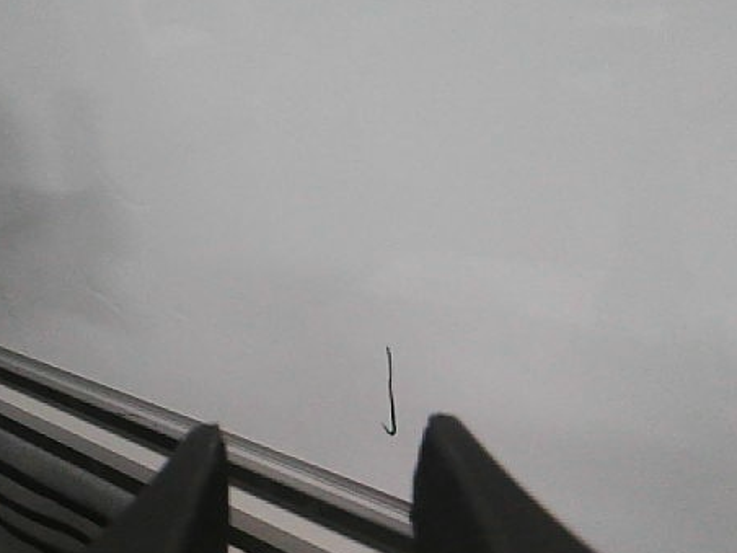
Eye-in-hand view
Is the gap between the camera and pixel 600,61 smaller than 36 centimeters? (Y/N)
Y
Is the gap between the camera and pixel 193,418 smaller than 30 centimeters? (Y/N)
N
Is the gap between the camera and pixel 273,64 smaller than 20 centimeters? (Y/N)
N
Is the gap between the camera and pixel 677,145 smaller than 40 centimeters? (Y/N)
Y
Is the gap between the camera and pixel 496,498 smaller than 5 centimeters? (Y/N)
N
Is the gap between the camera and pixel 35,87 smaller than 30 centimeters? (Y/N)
N
